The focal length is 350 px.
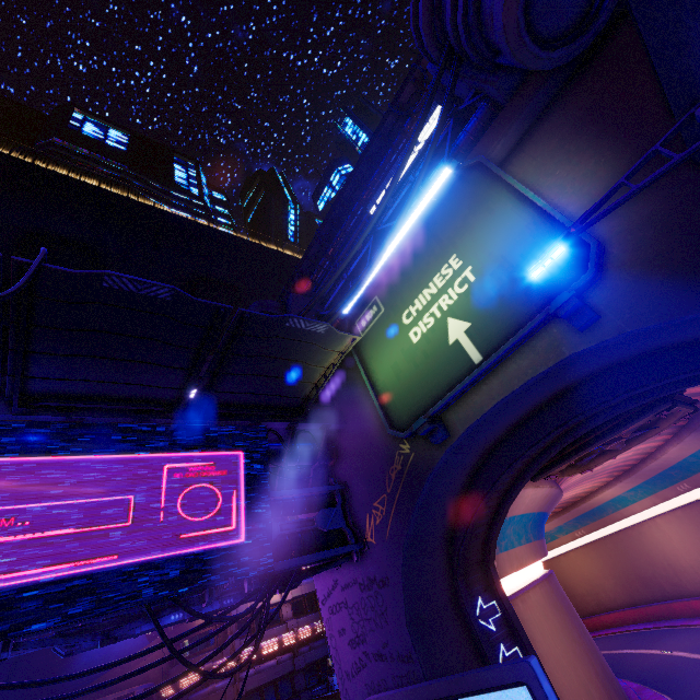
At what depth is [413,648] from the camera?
34.4 feet

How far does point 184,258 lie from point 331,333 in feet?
218

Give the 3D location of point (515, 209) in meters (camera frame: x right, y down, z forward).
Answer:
(4.43, -3.76, 9.35)

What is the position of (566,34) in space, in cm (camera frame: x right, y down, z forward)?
(496, -724, 803)

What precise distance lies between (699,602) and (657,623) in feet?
17.7

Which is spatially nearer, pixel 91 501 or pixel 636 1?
pixel 636 1

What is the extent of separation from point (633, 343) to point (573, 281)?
7.19 feet

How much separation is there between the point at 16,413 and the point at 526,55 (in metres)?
14.7

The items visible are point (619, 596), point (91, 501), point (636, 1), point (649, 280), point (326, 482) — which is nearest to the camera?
point (636, 1)

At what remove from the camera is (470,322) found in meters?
9.91

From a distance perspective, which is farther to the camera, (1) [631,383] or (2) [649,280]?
(1) [631,383]

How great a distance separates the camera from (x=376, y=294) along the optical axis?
43.8ft

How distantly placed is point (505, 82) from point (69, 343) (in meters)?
13.4

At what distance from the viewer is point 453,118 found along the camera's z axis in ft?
40.8

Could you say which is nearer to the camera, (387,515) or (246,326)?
(246,326)

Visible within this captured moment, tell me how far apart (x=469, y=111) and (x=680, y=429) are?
2224 centimetres

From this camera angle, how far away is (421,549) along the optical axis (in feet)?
39.0

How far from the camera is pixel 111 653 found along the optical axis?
29188mm

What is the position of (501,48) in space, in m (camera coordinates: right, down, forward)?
(3.61, -7.19, 8.35)

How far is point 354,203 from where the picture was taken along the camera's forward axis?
138ft

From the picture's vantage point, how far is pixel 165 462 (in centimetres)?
978

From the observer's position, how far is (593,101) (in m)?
8.83

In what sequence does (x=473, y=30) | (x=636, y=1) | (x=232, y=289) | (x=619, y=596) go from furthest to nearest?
(x=232, y=289) > (x=619, y=596) > (x=473, y=30) > (x=636, y=1)
